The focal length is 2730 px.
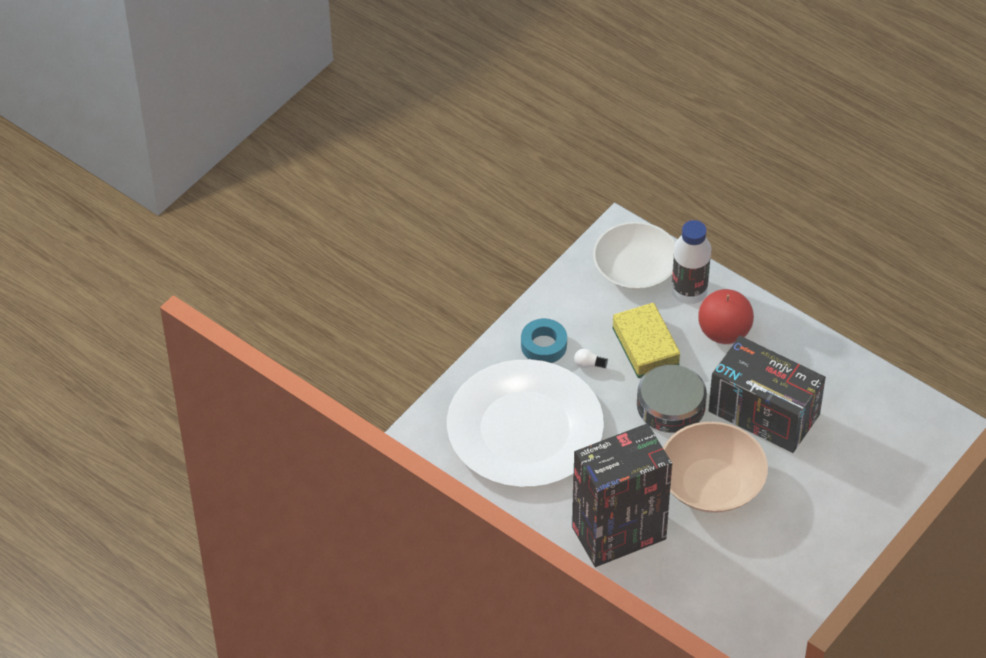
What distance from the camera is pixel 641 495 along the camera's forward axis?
3.139 metres

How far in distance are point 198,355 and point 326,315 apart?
1804 mm

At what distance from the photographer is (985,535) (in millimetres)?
2972

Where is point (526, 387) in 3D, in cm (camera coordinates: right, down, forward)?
(4.1, 7.3, 337.2)

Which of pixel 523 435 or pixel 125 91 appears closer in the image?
pixel 523 435

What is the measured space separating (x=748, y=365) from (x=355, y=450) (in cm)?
76.2

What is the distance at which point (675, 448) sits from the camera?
10.797ft

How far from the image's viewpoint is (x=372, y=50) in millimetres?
4958

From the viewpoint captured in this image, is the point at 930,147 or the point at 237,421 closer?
the point at 237,421

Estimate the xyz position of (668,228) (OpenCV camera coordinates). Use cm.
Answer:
(30.2, -17.3, 469.3)

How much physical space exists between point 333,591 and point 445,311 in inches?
65.87

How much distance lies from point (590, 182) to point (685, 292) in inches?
52.57

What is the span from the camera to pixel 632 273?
348.6cm

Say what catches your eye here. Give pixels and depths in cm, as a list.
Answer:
- bowl (635, 254): 350.5 cm
- can (671, 397): 332.5 cm

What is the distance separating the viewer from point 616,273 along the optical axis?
3.485 m

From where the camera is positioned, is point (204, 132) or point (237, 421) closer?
point (237, 421)

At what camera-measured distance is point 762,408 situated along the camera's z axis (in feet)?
10.778

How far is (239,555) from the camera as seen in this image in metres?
3.049
